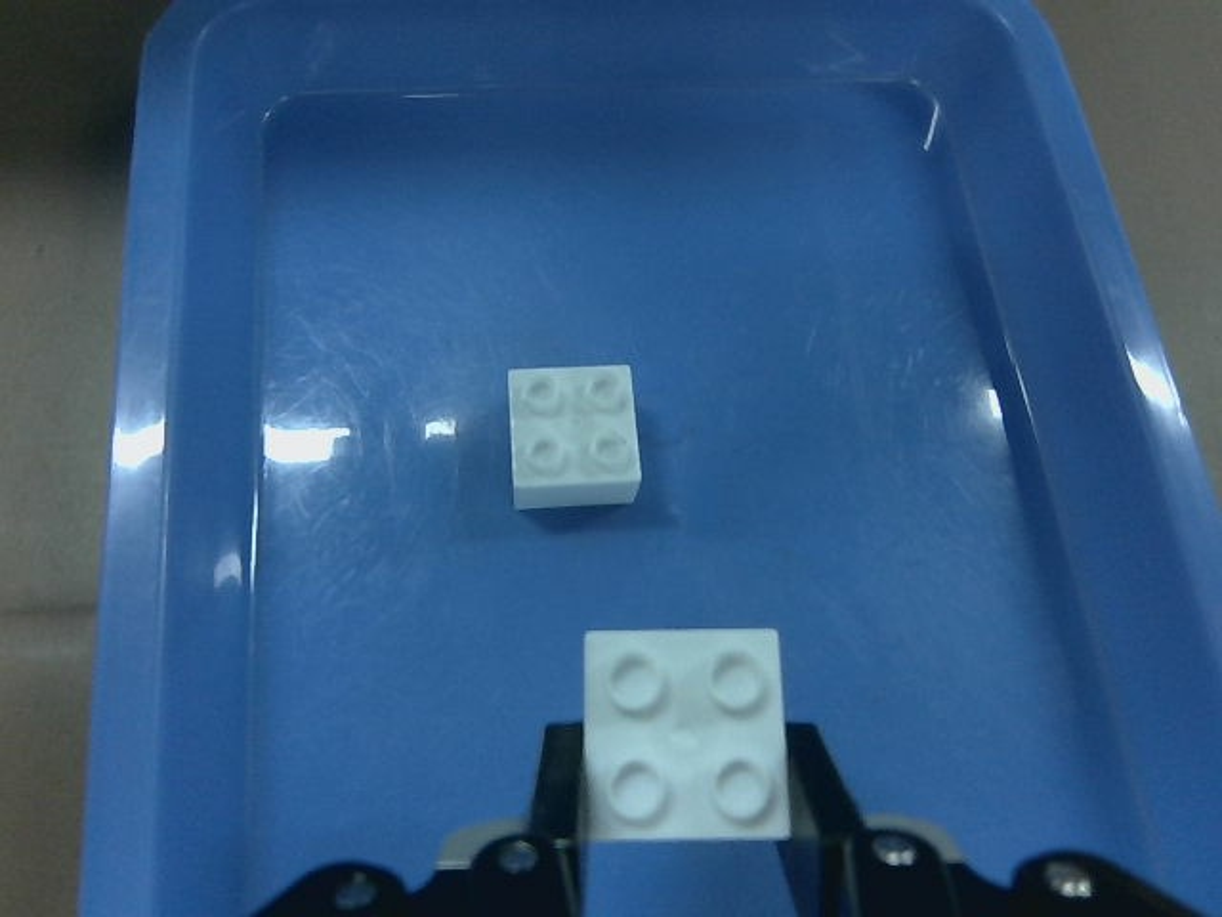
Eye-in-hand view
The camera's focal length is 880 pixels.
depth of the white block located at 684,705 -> 143mm
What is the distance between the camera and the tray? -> 273mm
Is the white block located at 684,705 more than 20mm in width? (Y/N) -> Y
